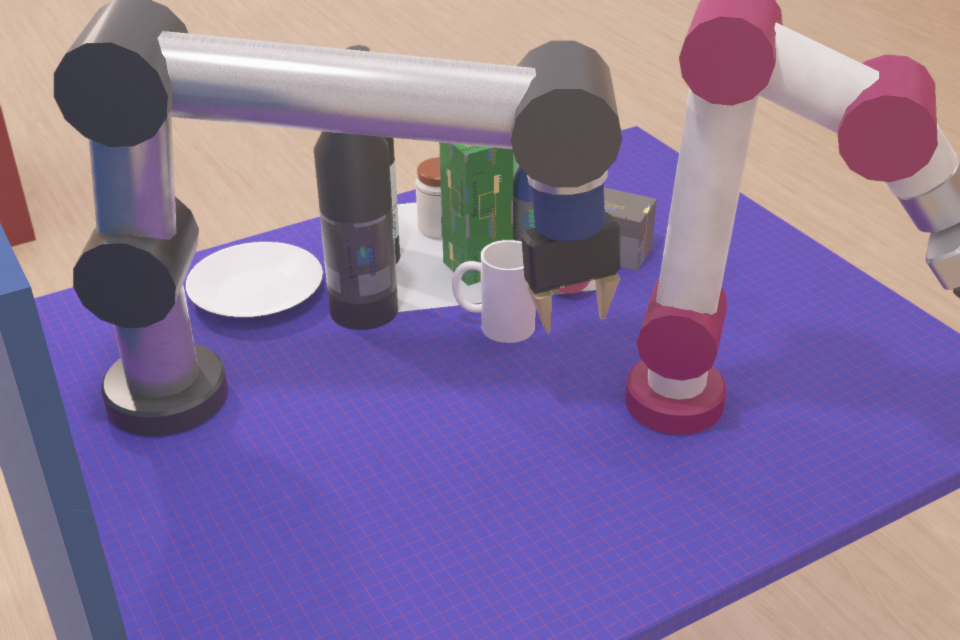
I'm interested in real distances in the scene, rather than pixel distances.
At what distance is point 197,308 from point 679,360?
63.8 cm

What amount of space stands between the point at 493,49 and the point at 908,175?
3.17m

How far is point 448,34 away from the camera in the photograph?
424.3 cm

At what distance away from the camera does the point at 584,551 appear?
1.19 m

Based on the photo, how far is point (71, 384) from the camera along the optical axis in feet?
4.64

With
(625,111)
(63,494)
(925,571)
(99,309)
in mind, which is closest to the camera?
(63,494)

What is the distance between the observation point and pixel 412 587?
1.15 m

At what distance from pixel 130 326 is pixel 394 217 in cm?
43.5

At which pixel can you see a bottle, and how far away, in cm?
[357, 228], 141.2 cm

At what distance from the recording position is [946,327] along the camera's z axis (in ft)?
4.89

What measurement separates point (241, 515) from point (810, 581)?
4.165ft

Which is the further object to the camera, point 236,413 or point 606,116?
point 236,413

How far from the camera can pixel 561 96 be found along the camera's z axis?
3.650 ft

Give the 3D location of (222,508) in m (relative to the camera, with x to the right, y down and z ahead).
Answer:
(-0.268, 0.196, 1.243)

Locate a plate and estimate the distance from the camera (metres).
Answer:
(254, 279), 1.587 metres

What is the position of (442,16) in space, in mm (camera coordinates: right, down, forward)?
(-138, -1115, 4384)

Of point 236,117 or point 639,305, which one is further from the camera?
point 639,305

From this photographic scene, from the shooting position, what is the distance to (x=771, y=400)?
4.520 ft

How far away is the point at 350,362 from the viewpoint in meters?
1.44
